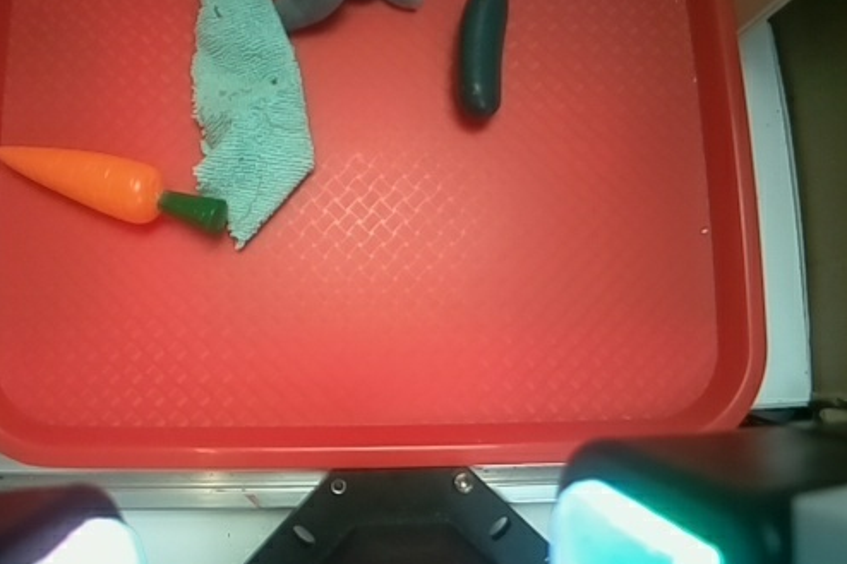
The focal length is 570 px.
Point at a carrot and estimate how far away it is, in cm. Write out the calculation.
Position in the image: (91, 182)
Edge pixels: (104, 214), (118, 159)
Size in pixels = sqrt((118 - 104)^2 + (214 - 159)^2) = 57 px
Physical size ≈ 2.7 cm
Depth = focal length * physical size / size in pixels = 570 * 2.7 / 57 = 27.0 cm
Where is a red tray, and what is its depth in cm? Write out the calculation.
Position in the image: (434, 333)
Edge pixels: (355, 0), (355, 465)
Size in pixels = 465 - 0 = 465 px
Physical size ≈ 24.0 cm
Depth = focal length * physical size / size in pixels = 570 * 24.0 / 465 = 29.4 cm
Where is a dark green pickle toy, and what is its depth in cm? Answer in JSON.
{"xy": [480, 48], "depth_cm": 27.2}
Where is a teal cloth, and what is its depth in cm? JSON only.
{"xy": [249, 93], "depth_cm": 27.0}
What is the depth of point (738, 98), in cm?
28.5
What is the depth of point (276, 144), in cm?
26.8
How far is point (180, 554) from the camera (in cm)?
27.9
